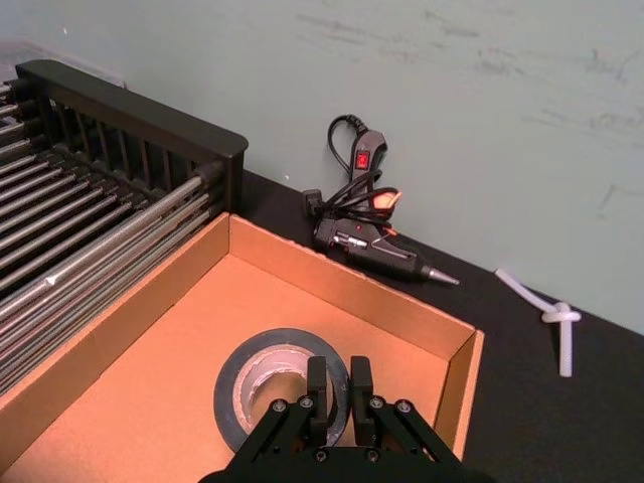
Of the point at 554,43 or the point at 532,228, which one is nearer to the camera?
the point at 554,43

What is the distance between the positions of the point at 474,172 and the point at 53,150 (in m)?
0.37

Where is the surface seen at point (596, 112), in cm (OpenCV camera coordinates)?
(17.8, -8.8, 25.6)

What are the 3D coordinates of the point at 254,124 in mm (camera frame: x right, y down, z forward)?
(-68, -120, 384)

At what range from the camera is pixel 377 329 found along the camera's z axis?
0.29 m

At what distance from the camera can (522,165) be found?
295 millimetres

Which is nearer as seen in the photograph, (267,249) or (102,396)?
(102,396)

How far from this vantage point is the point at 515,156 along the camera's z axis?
11.55 inches

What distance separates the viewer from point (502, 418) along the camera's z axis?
255 mm

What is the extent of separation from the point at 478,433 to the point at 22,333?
254mm

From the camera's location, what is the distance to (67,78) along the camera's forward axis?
317 mm

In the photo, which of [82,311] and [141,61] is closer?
[82,311]

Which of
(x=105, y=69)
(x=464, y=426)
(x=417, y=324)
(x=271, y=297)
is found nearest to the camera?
(x=464, y=426)

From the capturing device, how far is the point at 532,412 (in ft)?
0.86

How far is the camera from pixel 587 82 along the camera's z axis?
25.0 cm

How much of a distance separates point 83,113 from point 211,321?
7.94 inches

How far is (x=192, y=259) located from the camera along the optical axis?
0.896 ft

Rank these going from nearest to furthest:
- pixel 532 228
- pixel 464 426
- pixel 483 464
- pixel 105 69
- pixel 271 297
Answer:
1. pixel 464 426
2. pixel 483 464
3. pixel 271 297
4. pixel 532 228
5. pixel 105 69

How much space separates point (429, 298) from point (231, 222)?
0.554 ft

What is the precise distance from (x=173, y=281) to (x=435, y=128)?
0.22m

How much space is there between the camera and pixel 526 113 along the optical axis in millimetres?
275

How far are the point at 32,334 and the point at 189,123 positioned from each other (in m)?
0.18

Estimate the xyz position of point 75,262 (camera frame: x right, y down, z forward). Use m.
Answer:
(-0.121, 0.007, 0.192)
